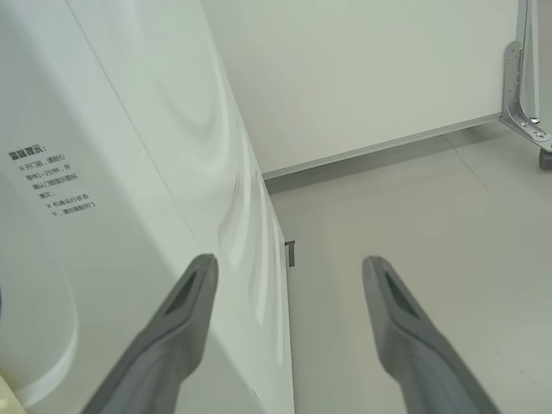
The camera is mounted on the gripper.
<question>How far away from the viewer does the spot at pixel (294, 57) sit (inches)? Just the number.</question>
<answer>28.3</answer>
<question>Work out how far the spot at pixel (227, 89) is from the camera's viewpoint. Measure in inches. Just the number.</question>
<answer>21.2</answer>
<question>Please determine whether the spot at pixel (353, 180) is closer to the camera than the spot at pixel (277, 281).</question>
<answer>no</answer>
<question>distance from camera to the spot at pixel (283, 120) (inches)? Just the number.</question>
<answer>30.7</answer>
<question>what is distance of the spot at pixel (456, 258) to the camera
Measure in inches. Just the number.</question>
<answer>24.8</answer>
<question>Please give distance of the spot at pixel (353, 180) from the spot at pixel (277, 281). Measure in inches. Just the number.</question>
<answer>16.5</answer>
<question>Depth of the spot at pixel (335, 402) from the viewer (inches)? Just the number.</question>
<answer>18.9</answer>
